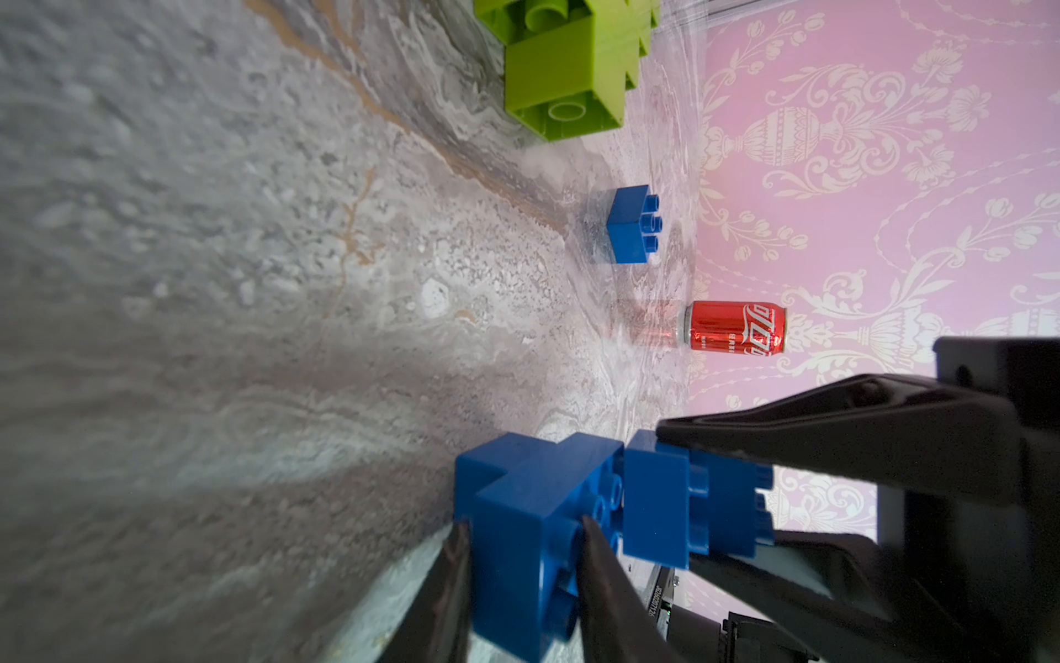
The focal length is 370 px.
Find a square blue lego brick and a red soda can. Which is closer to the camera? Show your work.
Square blue lego brick: at (688, 504), depth ≈ 11.2 cm
Red soda can: at (735, 336), depth ≈ 47.9 cm
Compare the depths: 11.2 < 47.9
Closer to the camera: square blue lego brick
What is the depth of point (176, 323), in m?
0.056
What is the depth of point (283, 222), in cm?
6.8
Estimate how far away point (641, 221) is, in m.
0.214
